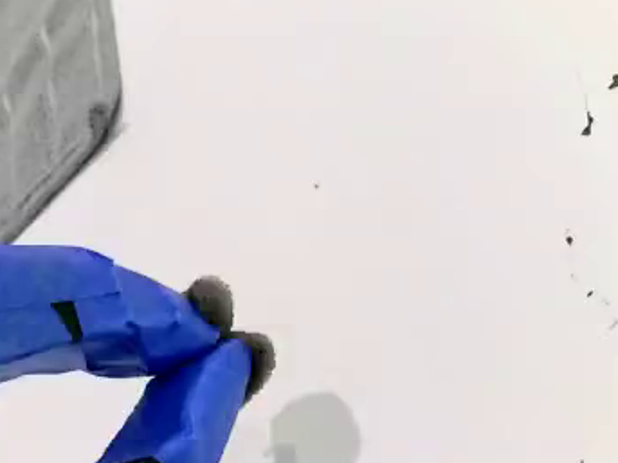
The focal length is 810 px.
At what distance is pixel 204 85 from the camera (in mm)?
240

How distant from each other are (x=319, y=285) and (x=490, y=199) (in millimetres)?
43

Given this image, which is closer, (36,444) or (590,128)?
(590,128)

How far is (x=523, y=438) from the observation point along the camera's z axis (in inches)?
5.28

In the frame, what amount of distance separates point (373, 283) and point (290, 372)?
2.7 centimetres

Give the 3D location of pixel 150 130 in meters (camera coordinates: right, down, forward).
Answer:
(-0.049, -0.031, 0.251)

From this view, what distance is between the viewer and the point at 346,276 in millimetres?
174

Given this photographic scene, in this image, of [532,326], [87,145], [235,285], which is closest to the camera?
[532,326]

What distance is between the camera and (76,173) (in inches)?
10.83

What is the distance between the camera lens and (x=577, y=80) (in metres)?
0.154

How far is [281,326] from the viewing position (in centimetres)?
18.2

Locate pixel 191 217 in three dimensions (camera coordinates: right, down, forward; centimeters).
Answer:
(-3.2, -0.4, 22.0)

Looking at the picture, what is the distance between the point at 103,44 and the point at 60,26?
0.140ft

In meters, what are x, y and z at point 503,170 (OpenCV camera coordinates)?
(0.037, -0.012, 0.157)

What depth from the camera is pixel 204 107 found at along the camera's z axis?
0.236 meters

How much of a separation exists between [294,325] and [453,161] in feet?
0.162

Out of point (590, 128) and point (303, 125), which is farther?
point (303, 125)

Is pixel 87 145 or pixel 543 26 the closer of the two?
pixel 543 26

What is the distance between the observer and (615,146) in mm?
143

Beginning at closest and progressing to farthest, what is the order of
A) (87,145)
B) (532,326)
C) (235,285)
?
1. (532,326)
2. (235,285)
3. (87,145)

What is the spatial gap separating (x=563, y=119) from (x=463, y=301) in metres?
0.038

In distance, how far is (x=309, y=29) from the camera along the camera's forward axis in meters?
0.216
